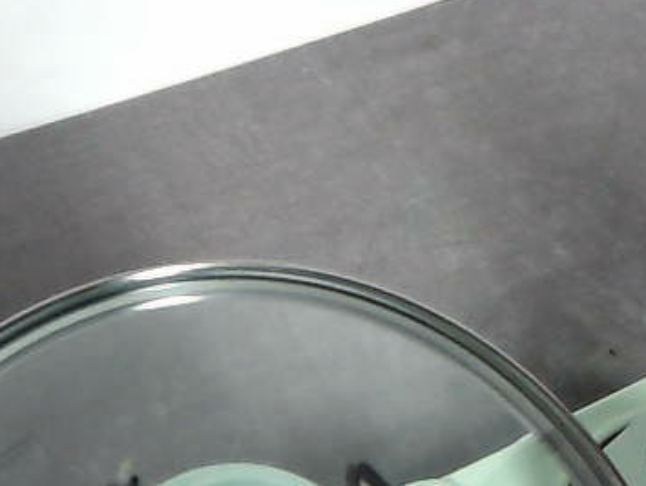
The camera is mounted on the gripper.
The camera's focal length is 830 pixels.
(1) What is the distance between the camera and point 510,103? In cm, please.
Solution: 58.3
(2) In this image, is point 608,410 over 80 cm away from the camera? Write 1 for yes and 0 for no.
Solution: 0
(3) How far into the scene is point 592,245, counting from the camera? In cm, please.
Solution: 52.7
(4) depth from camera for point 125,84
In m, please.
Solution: 0.539
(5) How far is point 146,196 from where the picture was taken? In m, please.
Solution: 0.503
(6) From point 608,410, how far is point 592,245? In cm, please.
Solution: 15.8
